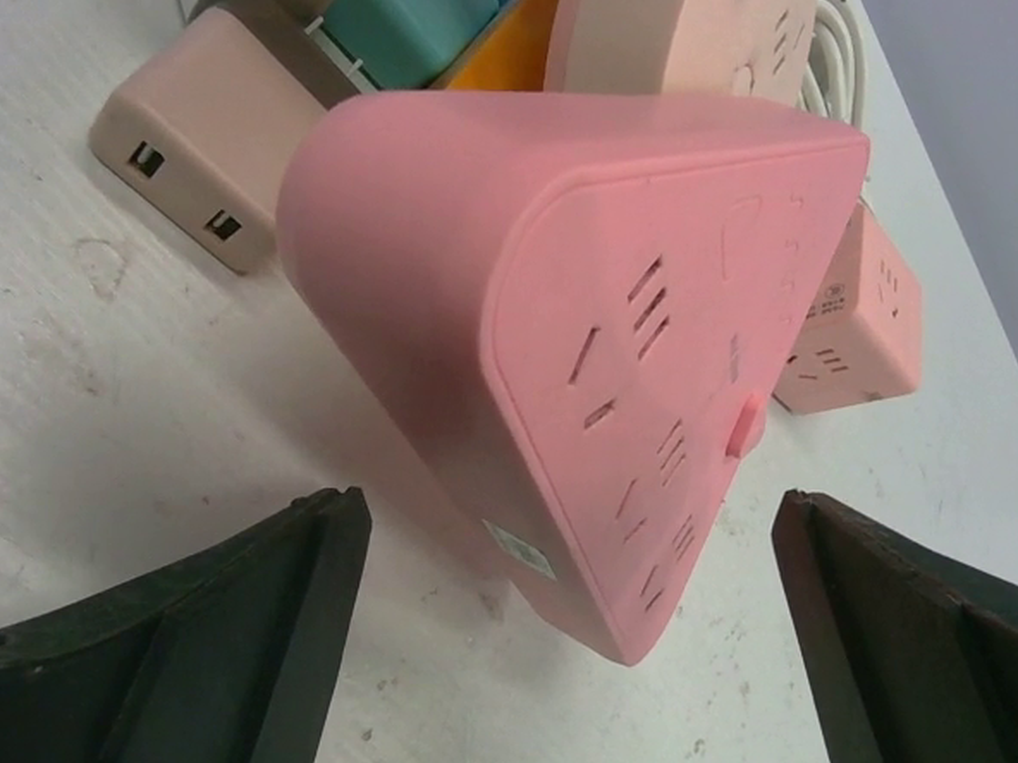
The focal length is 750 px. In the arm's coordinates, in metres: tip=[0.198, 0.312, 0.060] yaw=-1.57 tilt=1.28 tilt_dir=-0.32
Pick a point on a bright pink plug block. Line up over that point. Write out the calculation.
Bright pink plug block: at (554, 250)
Where the gripper would land: (567, 499)
Error right in the image: about -0.058 m
Error up in the image: about 0.013 m
Image right, in the arm's axes = (cos(yaw), sin(yaw)) = (cos(-1.57), sin(-1.57)) = (0.001, -1.000)
Image up, in the arm's axes = (-sin(yaw), cos(yaw)) = (1.000, 0.001)
Move = error right * image right + error up * image up = -0.058 * (0.001, -1.000) + 0.013 * (1.000, 0.001) = (0.013, 0.058) m
Target = tip + move = (0.198, 0.312) + (0.013, 0.058) = (0.211, 0.370) m
Length of the move = sqrt(0.013^2 + 0.058^2) = 0.059 m
Lined up before the move (within 0.02 m)? 0.059 >= 0.02, so no
